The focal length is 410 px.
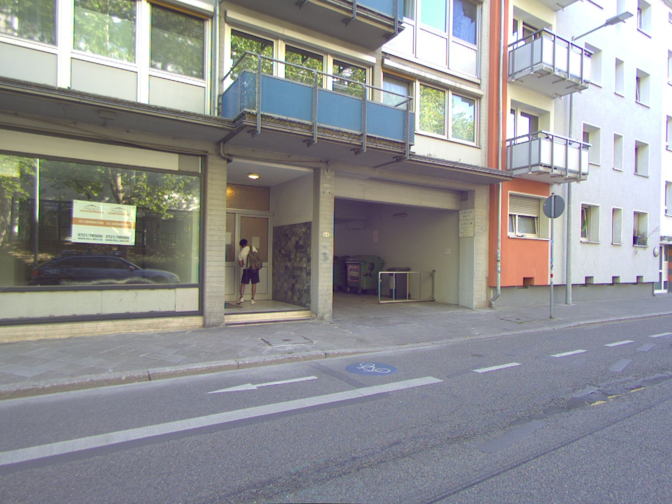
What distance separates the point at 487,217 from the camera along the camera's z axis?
1260 centimetres

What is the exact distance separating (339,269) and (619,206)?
1119 centimetres

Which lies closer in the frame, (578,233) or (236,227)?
(236,227)

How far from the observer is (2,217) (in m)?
10.3

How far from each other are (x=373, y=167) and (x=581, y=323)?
6397mm

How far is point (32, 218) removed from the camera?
55.8ft

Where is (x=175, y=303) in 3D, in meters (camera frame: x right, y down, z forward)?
(-3.09, 0.96, 7.83)

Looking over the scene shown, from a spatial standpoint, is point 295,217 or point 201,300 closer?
point 201,300

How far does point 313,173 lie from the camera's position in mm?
9594

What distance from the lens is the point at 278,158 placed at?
8.94 metres

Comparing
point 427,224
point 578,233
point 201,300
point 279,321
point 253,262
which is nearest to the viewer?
point 201,300

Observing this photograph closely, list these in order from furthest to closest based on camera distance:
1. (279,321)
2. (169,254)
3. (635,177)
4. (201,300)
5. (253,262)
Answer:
1. (635,177)
2. (169,254)
3. (253,262)
4. (279,321)
5. (201,300)

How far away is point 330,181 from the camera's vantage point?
9.62 meters

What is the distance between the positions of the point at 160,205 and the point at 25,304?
5726mm

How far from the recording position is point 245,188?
1111 cm

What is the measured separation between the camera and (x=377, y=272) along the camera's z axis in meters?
15.7

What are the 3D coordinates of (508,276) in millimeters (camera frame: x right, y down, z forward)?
(5278, 722, 12934)

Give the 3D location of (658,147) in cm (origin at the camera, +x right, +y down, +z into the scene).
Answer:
(1391, -433, 1859)

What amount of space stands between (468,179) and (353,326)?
5.98 metres

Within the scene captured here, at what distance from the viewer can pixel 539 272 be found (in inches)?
545

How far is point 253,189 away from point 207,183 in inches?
139

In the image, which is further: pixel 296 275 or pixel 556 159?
pixel 556 159

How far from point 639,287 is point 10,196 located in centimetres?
2270
